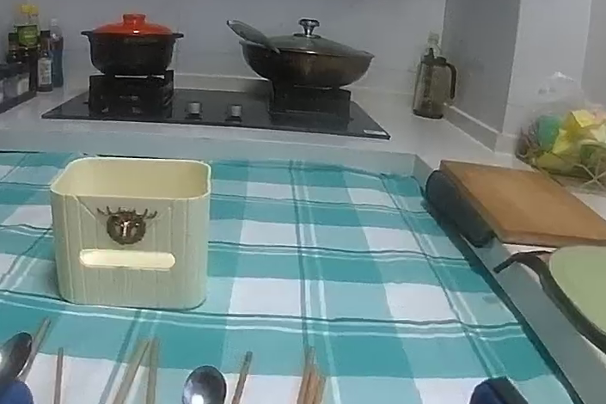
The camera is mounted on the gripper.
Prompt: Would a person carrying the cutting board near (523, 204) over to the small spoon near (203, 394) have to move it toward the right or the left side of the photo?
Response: Left.

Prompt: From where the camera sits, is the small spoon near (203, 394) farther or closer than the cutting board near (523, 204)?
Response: Closer.

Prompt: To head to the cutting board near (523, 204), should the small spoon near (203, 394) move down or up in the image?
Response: Up.

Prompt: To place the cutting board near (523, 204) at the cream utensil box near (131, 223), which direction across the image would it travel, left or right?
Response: Left.

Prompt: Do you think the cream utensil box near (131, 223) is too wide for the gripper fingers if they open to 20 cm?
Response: No.

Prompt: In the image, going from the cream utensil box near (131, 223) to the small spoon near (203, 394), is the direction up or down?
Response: Down.

